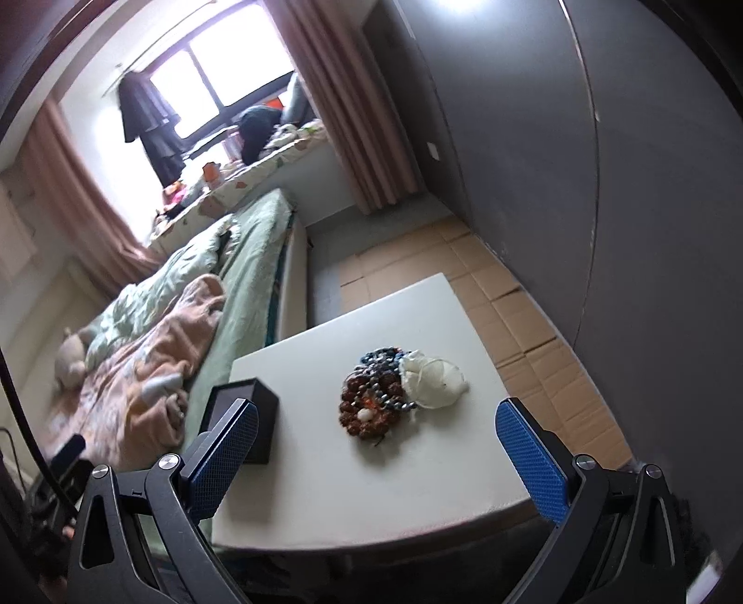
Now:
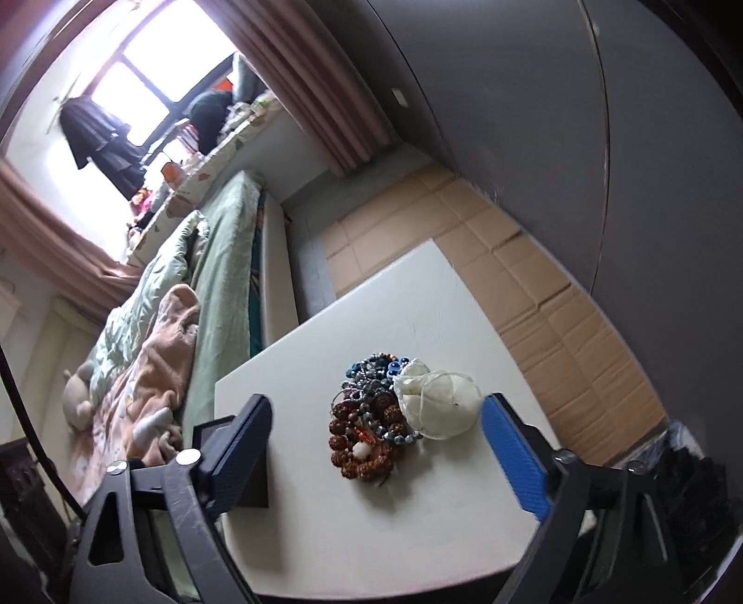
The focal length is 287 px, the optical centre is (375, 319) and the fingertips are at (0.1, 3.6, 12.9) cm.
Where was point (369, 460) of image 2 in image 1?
[371, 422]
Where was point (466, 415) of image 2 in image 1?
[451, 393]
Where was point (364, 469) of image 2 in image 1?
[366, 426]
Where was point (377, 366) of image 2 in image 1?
[387, 355]
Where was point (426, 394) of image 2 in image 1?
[423, 373]
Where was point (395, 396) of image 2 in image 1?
[399, 375]
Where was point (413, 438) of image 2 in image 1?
[408, 406]
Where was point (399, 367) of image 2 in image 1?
[404, 355]
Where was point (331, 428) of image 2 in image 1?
[343, 396]
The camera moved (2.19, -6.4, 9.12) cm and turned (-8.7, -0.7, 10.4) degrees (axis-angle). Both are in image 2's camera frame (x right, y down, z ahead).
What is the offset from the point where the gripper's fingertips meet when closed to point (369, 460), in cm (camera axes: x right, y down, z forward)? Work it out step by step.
Same point in image 1: (371, 422)
Lens distortion: too large to triangulate
Depth by eye ≈ 25.2 cm
Right of the camera ≈ -0.6 cm
Down from the camera ≈ 13.5 cm
From the fingertips = (right, down, depth) − fingertips = (-0.6, 13.5, 25.2) − (0.1, 3.6, 12.9) = (-0.7, 9.9, 12.3) cm
If I closed now, would that point be between the fingertips? no
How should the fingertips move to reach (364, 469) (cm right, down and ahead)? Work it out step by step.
Same point in image 1: (366, 426)
Lens distortion: too large to triangulate
Depth by eye ≈ 23.8 cm
Right of the camera ≈ -1.1 cm
Down from the camera ≈ 13.7 cm
From the fingertips = (right, down, depth) − fingertips = (-1.1, 13.7, 23.8) − (0.1, 3.6, 12.9) = (-1.2, 10.1, 10.9) cm
If I closed now, would that point be between the fingertips? no
